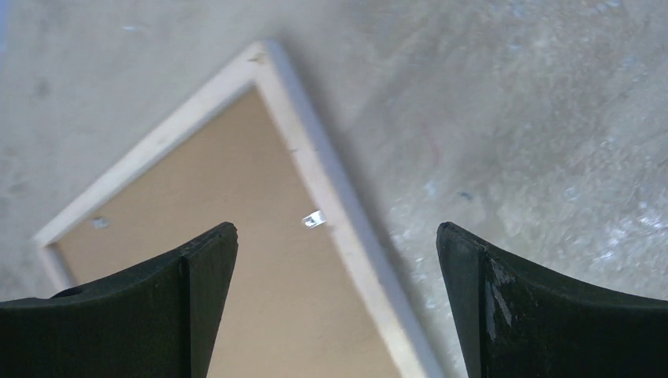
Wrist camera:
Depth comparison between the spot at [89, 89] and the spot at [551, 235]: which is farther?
the spot at [89, 89]
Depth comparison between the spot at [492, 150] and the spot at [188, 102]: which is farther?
the spot at [188, 102]
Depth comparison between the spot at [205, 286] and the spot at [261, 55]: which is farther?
the spot at [261, 55]
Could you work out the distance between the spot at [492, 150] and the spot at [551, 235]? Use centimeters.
5.1 cm
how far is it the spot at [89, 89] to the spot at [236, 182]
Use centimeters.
16.6 cm
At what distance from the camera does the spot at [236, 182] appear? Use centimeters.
23.9 cm
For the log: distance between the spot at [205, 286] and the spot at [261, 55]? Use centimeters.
14.9 cm
